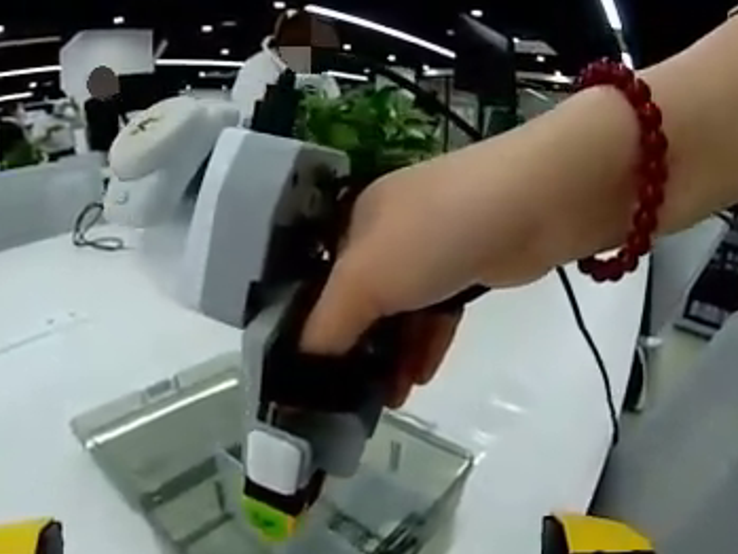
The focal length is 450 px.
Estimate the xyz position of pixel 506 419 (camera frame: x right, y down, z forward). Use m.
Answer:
(0.120, 0.117, 0.354)

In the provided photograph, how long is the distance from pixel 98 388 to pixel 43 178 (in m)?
0.932

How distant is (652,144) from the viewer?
4.24 inches

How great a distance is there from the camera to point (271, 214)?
12.6 centimetres

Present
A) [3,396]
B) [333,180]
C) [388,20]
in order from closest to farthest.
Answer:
[333,180] → [3,396] → [388,20]

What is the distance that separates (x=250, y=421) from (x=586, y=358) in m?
0.438

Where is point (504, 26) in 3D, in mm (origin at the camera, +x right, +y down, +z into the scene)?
(1842, -3235, 4930)

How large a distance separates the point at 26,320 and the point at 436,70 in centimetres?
603.4

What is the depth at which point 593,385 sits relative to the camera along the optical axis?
408 mm

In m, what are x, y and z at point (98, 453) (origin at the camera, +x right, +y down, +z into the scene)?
(-0.173, 0.112, 0.233)

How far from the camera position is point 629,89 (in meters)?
0.111

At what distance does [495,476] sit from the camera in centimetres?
28.7

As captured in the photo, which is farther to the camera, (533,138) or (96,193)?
(96,193)

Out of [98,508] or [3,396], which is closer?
[98,508]

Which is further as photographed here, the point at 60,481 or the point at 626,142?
the point at 60,481

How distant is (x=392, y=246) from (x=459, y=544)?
0.662 ft

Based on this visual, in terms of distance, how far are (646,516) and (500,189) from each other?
24.1 cm

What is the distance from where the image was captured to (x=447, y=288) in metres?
0.131

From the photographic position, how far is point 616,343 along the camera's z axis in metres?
0.508

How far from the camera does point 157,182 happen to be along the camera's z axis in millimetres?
127

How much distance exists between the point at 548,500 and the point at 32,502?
0.357 meters

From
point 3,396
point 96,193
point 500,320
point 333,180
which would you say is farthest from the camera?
point 96,193

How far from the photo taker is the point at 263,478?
14.7cm
